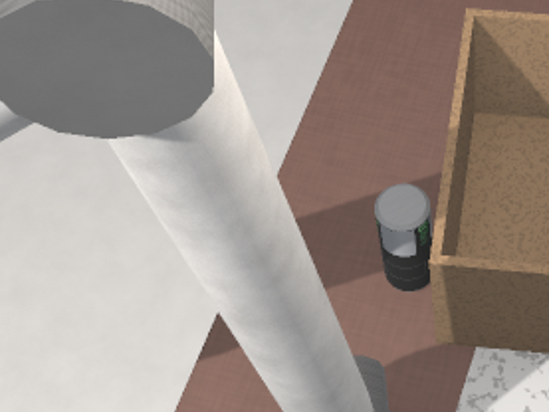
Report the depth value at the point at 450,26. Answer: Approx. 1230 mm
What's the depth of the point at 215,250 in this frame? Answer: Approx. 547 mm
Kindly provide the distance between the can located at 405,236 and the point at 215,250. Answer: Approx. 431 mm
